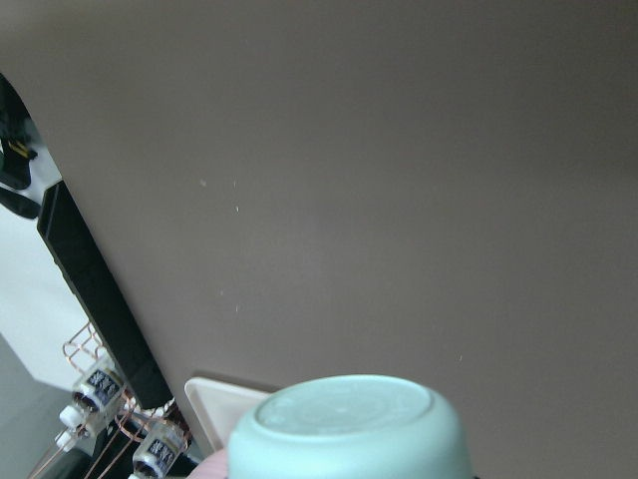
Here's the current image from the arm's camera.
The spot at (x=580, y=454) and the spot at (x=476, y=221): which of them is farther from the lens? The spot at (x=580, y=454)
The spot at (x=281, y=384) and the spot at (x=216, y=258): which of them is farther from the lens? The spot at (x=281, y=384)
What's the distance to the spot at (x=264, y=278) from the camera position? 52.0 cm
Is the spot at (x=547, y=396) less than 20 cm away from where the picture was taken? Nope
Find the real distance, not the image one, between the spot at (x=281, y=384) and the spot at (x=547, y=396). 33.6 cm
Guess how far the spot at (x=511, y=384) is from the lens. 47.0 cm
